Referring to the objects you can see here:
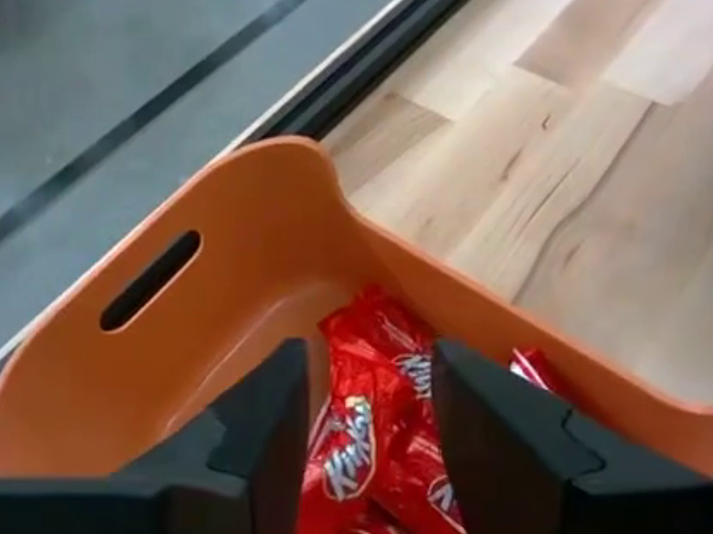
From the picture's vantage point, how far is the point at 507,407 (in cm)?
7.7

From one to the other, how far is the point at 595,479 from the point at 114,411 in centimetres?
17.8

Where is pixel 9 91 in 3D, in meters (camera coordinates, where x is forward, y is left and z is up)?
(1.651, 1.081, 0.546)

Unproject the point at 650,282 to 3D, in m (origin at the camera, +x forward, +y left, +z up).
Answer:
(0.242, -0.124, -0.007)

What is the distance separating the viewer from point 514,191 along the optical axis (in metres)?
0.272

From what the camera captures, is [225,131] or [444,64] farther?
[225,131]

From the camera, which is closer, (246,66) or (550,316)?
(550,316)

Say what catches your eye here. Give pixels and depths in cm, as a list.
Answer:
- shiny red wrapped candy bars (371, 440): 17.9 cm

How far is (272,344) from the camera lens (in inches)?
9.25

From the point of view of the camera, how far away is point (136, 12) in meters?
1.803

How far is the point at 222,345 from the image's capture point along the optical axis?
0.230m

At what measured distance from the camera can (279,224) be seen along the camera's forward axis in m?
0.214

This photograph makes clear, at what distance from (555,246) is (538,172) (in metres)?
0.043

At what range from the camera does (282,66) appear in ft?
5.264

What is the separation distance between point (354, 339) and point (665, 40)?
0.252m

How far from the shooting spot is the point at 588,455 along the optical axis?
0.211 feet

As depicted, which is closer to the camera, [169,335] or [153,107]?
[169,335]

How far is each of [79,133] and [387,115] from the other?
4.945ft
